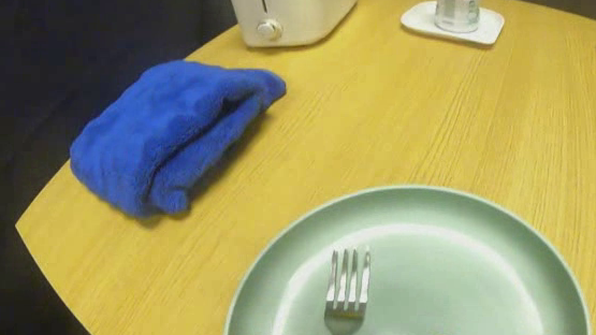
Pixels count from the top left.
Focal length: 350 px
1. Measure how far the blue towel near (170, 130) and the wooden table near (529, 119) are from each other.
Just about 312 mm.
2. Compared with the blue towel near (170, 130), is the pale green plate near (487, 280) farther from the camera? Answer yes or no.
no
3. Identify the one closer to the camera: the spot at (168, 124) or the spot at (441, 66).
It's the spot at (168, 124).
